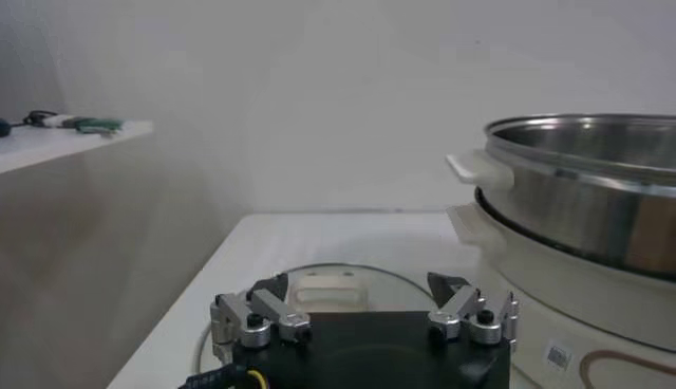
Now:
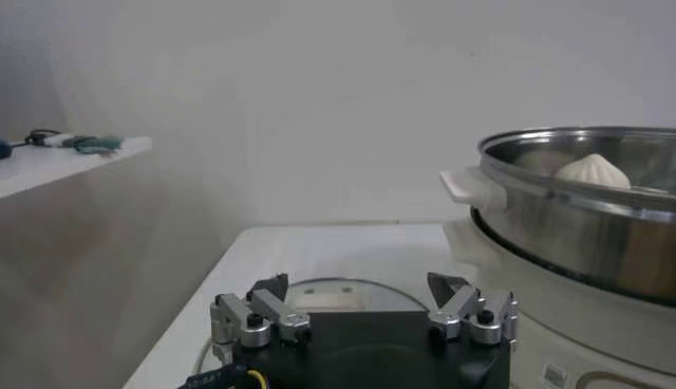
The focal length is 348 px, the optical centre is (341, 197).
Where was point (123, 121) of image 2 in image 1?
[123, 104]
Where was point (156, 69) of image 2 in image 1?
[157, 52]
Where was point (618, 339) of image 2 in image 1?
[623, 318]
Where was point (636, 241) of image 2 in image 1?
[645, 218]
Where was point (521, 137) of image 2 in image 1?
[528, 123]
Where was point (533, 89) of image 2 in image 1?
[537, 78]
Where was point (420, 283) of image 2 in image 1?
[422, 270]
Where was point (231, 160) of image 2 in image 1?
[232, 145]
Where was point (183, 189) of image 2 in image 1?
[183, 175]
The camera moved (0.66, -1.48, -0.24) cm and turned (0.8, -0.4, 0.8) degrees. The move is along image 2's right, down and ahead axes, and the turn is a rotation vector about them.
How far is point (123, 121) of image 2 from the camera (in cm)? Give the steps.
In image 1: (123, 104)
Lens distortion: small
Without the rotation = (123, 104) rotated by (-0.8, 0.4, -0.8) degrees = (126, 113)
Disparity in y = 113 - 121 = -8 px, too small to triangulate
Estimated depth ≈ 68.0 cm
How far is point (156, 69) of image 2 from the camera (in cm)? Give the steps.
In image 1: (157, 52)
Lens distortion: small
Without the rotation = (157, 52) rotated by (-0.8, 0.4, -0.8) degrees = (159, 61)
Disparity in y = 61 - 69 = -8 px, too small to triangulate
Estimated depth ≈ 64.4 cm
